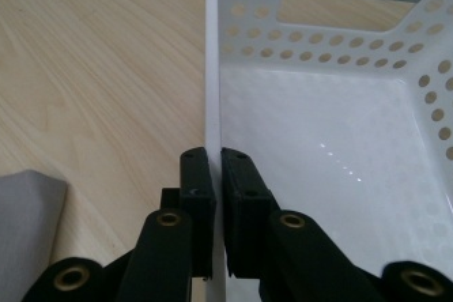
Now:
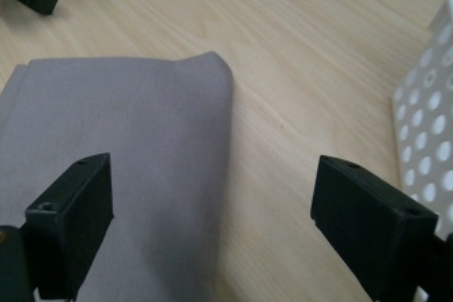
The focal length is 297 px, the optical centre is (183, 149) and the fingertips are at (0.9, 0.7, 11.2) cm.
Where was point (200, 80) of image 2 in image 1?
[12, 210]
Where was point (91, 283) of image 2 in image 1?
out of view
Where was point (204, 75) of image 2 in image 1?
[18, 202]
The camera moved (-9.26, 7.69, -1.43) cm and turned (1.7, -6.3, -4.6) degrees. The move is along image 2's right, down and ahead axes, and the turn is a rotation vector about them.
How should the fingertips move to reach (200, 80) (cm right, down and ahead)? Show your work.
In image 1: (12, 210)
Lens distortion: small
With the camera's turn undone = (12, 210) rotated by (-1.7, 6.3, 4.6) degrees = (48, 204)
Disparity in x = 48 - 200 = -152 px
Pixels from centre = 48 - 183 = -135 px
Depth = (focal length * move right - pixels from centre * move ahead) / disparity = (297 * (-9.26) - (-135) * (-1.43)) / (-152) = (-2750.22 - 193.05) / (-152) = -2943.27 / (-152) = 19.4 cm
Right of the camera = (x - centre x) * depth / focal length = (200 - 183) * 19.4 / 297 = 1.1 cm
Down from the camera = (y - centre y) * depth / focal length = (80 - 149) * 19.4 / 297 = -4.5 cm
Offset = (right, down, depth) - fingertips = (1.1, -4.5, 19.4) - (0.9, 0.7, 11.2) = (0.2, -5.2, 8.2) cm
Would the fingertips close on that exact spot? no
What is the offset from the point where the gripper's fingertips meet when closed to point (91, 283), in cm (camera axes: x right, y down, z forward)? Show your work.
In image 1: out of view, so can't triangulate
Depth by eye ≈ 14.6 cm
Right of the camera = (x - centre x) * depth / focal length = (91 - 183) * 14.6 / 297 = -4.5 cm
Down from the camera = (y - centre y) * depth / focal length = (283 - 149) * 14.6 / 297 = 6.6 cm
Offset = (right, down, depth) - fingertips = (-4.5, 6.6, 14.6) - (0.9, 0.7, 11.2) = (-5.4, 5.9, 3.4) cm
Would the fingertips close on that exact spot? no
